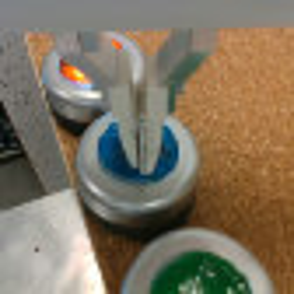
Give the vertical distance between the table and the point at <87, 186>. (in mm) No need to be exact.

35 mm.

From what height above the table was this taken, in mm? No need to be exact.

195 mm.

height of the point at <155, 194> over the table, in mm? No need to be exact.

35 mm.

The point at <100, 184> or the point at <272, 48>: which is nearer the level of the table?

The point at <272, 48>.

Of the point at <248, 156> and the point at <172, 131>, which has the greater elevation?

The point at <172, 131>.

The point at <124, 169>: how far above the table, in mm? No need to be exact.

41 mm.

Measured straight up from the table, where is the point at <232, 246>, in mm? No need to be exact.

34 mm.

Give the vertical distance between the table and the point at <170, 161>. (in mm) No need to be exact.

39 mm.

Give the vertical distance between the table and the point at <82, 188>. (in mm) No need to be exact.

29 mm.

